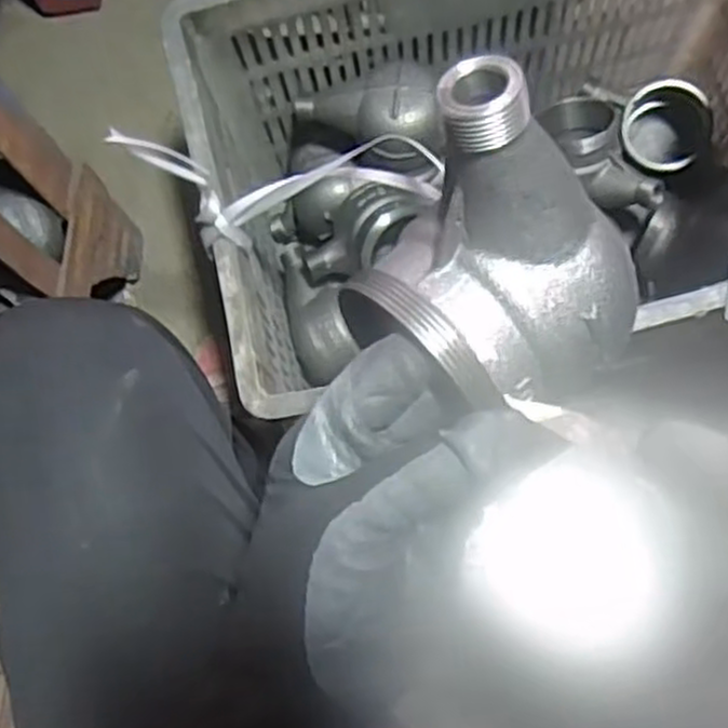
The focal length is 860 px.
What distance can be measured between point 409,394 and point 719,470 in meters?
0.522

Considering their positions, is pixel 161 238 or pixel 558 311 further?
pixel 161 238

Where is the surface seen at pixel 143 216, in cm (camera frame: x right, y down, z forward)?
(-21.5, -14.3, 84.9)

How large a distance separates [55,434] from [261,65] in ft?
1.365

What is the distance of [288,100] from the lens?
0.724 meters

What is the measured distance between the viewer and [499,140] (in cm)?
24.0

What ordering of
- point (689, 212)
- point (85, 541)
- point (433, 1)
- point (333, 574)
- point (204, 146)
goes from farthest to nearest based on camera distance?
1. point (689, 212)
2. point (433, 1)
3. point (204, 146)
4. point (85, 541)
5. point (333, 574)

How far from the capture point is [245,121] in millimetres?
741

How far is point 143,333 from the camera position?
40.5cm

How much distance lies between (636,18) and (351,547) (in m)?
0.647

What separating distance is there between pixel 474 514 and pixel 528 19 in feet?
1.827

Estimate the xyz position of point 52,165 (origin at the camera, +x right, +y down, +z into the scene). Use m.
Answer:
(-0.235, -0.149, 0.663)

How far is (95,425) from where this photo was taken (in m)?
0.363

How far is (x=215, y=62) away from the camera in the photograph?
66.4 centimetres

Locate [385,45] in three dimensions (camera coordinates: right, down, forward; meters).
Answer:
(0.017, -0.251, 0.693)

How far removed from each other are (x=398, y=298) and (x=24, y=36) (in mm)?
797

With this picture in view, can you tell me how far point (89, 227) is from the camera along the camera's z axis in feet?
2.356

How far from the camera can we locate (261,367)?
0.555 metres

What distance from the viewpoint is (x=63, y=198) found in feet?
2.215

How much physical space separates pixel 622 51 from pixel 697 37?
7.2 centimetres

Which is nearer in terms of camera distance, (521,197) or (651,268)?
(521,197)

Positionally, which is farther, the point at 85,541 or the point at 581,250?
the point at 85,541

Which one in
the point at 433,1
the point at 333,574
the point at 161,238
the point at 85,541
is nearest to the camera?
the point at 333,574
